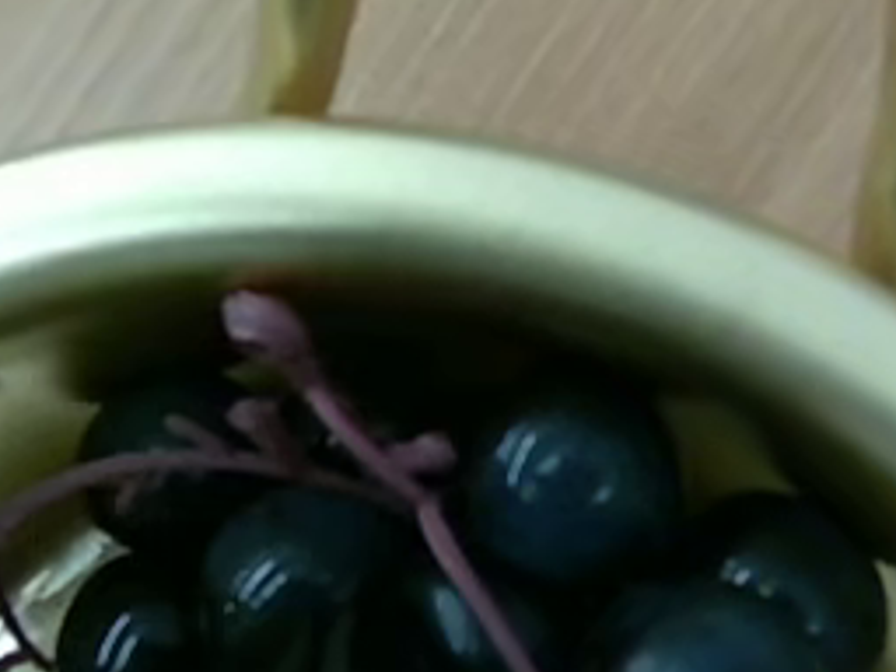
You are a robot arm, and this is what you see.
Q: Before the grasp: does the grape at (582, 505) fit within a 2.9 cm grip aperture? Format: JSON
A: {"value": true}
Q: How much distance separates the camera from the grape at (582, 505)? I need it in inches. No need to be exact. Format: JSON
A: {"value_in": 4}
